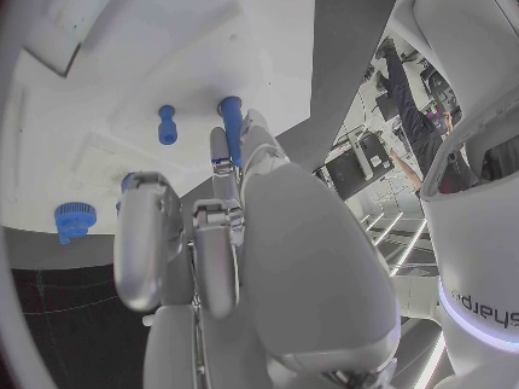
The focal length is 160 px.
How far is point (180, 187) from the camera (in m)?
0.212
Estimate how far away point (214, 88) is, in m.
0.108
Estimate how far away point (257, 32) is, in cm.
8.9
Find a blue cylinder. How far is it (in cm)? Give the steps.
Location: (168, 128)
Edges: (167, 105), (167, 144)
Apparent size = 144 − 105 = 39 px
Real size ≈ 2.3 cm
Depth = focal length × real size / apparent size = 160 × 2.3 / 39 = 9.4 cm
